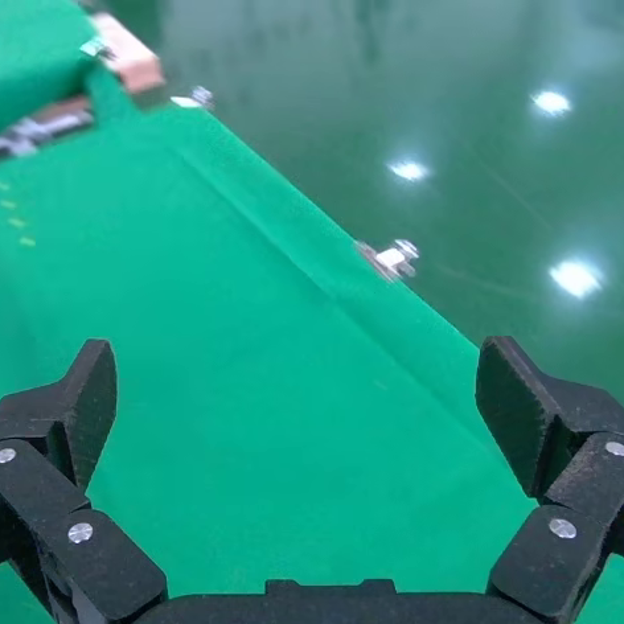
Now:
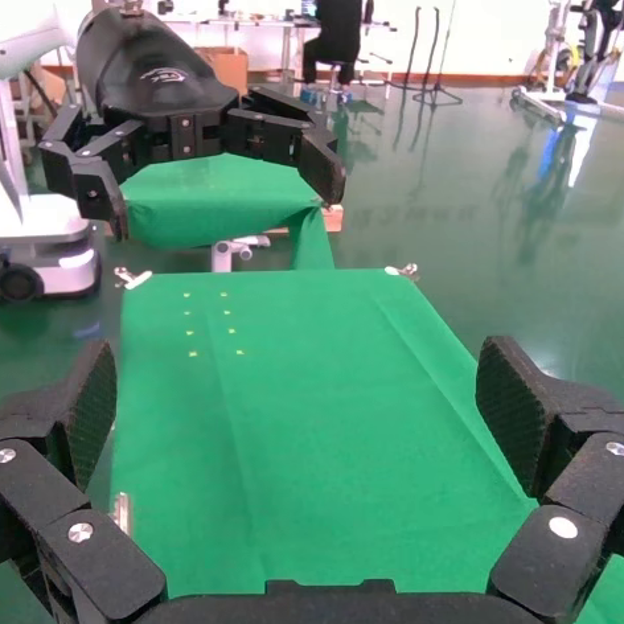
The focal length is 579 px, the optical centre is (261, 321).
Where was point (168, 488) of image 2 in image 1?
out of view
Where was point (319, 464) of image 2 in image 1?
[126, 328]
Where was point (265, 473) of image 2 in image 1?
[72, 357]
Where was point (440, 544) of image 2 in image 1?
[253, 362]
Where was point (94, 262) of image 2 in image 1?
out of view
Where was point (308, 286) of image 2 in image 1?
[92, 148]
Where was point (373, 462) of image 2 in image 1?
[180, 306]
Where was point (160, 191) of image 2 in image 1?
out of view
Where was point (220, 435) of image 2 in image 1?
[20, 335]
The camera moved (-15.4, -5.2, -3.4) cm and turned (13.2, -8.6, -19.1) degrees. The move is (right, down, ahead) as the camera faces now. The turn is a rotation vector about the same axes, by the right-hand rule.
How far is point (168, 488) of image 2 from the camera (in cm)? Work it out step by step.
In image 1: out of view, so can't triangulate
Estimated depth ≈ 70.2 cm
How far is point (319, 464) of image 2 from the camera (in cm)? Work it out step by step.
In image 1: (126, 328)
Lens distortion: small
With the camera's turn undone = (126, 328) rotated by (-13.2, 8.6, 19.1) degrees = (195, 429)
Disparity in x = 195 - 319 = -124 px
Pixels from centre = 195 - 261 = -66 px
Depth = (focal length × move right - pixels from centre × move ahead) / disparity = (579 × (-15.4) - (-66) × (-3.4)) / (-124) = (-8916.6 - 224.4) / (-124) = -9141 / (-124) = 73.7 cm
